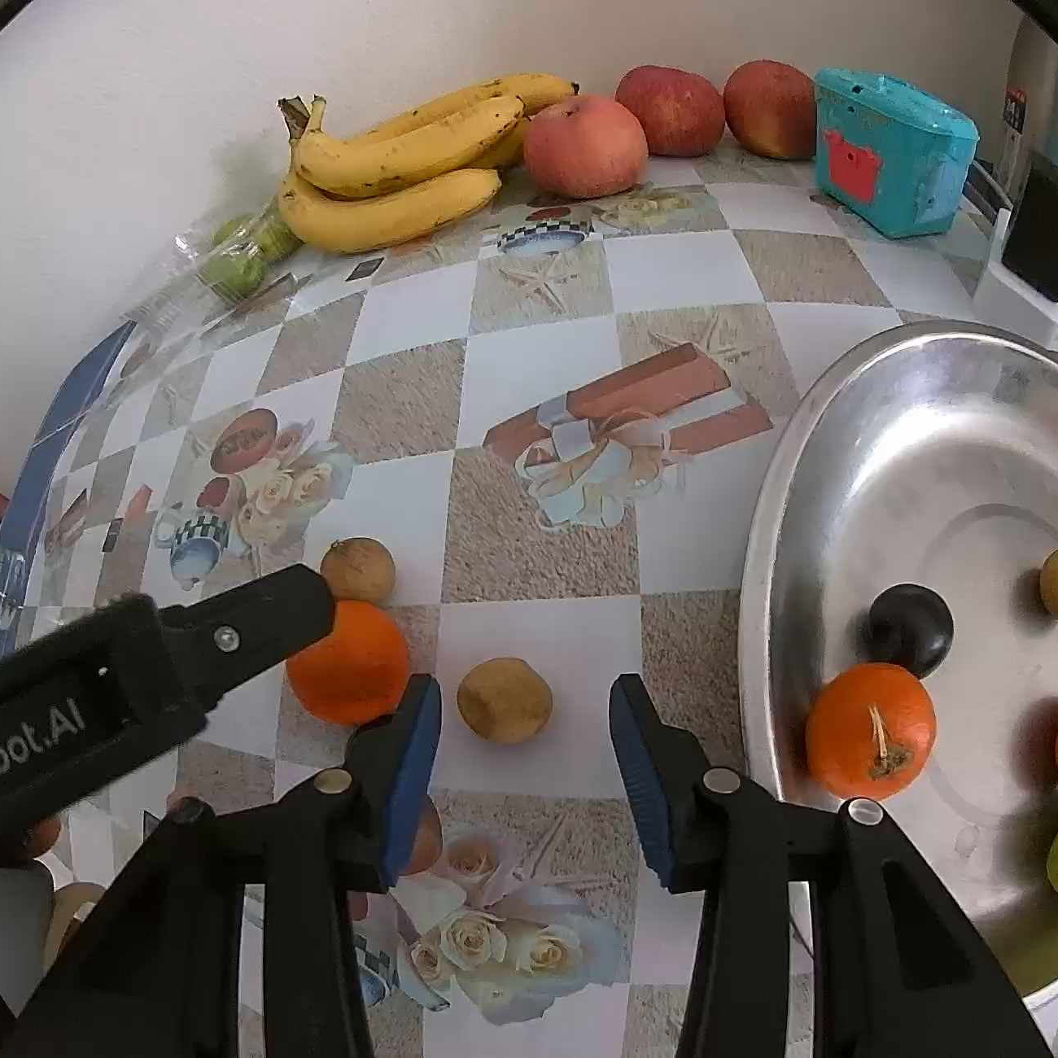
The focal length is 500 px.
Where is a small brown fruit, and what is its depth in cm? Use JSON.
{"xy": [506, 703], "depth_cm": 12.9}
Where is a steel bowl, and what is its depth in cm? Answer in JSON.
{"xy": [931, 483], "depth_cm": 13.1}
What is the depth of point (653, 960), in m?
0.11
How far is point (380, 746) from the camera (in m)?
0.09
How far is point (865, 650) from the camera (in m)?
0.12
